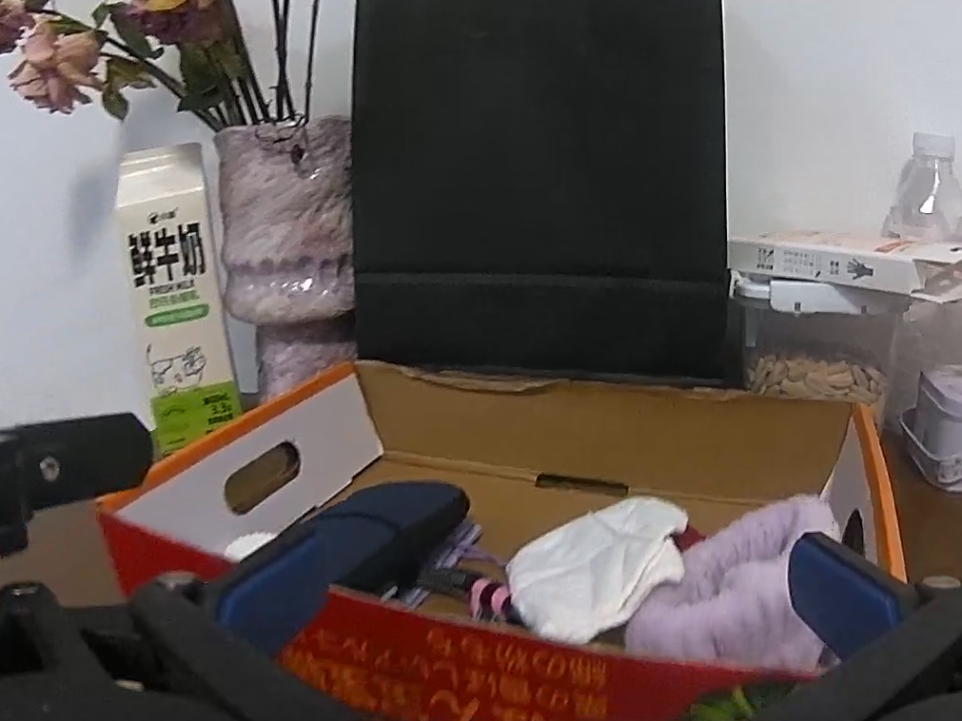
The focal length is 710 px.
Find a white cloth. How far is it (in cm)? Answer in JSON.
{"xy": [578, 583], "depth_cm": 26.8}
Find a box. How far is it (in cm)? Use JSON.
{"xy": [536, 455], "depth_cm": 44.1}
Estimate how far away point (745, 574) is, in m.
0.23
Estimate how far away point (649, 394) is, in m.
0.40
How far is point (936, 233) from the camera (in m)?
0.45
